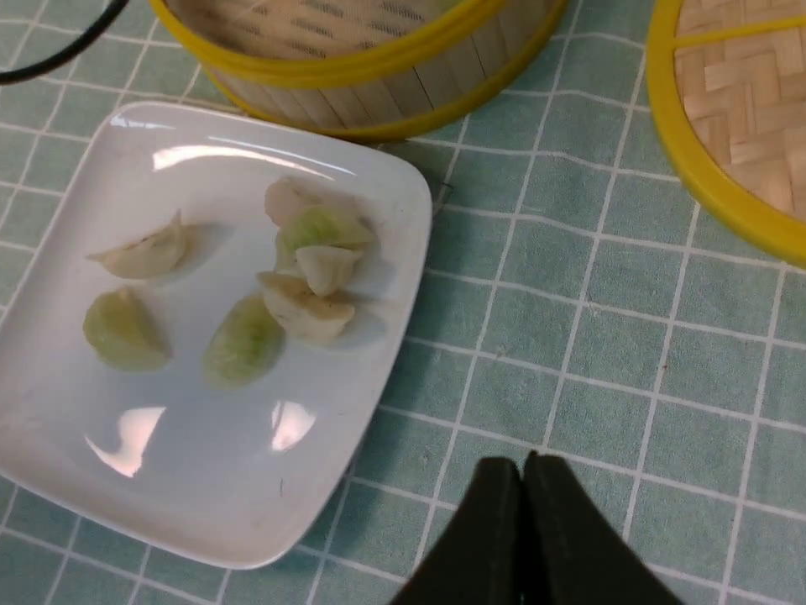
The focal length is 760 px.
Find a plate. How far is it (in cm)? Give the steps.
Pixel: (42, 404)
Edges: (106, 526), (303, 132)
Apparent size = √((303 - 106)² + (526 - 132)²) = 441 px
Real size ≈ 23.8 cm
Distance from the camera = focal length × real size / apparent size = 760 × 23.8 / 441 = 41.0 cm
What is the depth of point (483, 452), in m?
0.385
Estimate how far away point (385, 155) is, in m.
0.421
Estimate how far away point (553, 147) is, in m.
0.425
